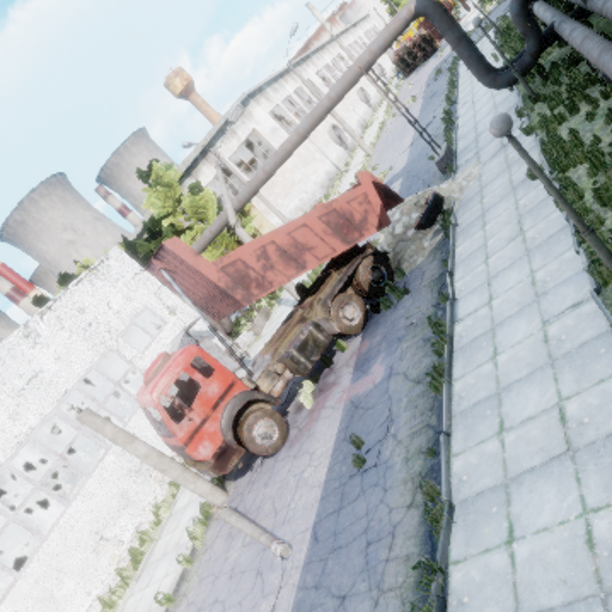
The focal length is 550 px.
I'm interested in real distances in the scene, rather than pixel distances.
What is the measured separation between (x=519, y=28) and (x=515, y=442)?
55.0 feet

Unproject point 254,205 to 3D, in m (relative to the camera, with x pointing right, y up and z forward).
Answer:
(-4.41, 8.54, 49.05)

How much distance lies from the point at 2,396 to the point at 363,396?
13065mm

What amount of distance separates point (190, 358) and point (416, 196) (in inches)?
388

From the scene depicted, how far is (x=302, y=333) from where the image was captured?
1527cm

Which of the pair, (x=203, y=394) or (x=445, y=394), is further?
(x=203, y=394)

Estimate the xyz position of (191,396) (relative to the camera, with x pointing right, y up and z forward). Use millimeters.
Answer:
(-3337, -2715, 15955)

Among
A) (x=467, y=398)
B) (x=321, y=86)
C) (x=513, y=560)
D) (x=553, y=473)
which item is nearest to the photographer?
(x=513, y=560)

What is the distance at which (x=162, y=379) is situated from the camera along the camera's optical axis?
13705 millimetres

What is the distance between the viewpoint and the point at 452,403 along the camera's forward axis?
32.2 ft

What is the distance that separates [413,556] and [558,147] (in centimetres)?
1081

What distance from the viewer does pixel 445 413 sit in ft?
31.1

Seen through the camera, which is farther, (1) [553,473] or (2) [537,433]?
(2) [537,433]

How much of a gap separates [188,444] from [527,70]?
56.1 feet

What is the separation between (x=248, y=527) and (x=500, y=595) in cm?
713

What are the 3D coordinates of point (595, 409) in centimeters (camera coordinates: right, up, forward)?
(388, -141, 704)

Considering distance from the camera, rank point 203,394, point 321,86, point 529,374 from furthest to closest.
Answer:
1. point 321,86
2. point 203,394
3. point 529,374

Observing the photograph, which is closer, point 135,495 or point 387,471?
point 387,471

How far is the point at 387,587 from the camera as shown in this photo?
25.0 ft

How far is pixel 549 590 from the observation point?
5.63m

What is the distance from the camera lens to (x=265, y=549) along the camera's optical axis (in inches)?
446

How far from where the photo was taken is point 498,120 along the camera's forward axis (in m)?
7.32

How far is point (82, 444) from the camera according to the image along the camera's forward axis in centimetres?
3031
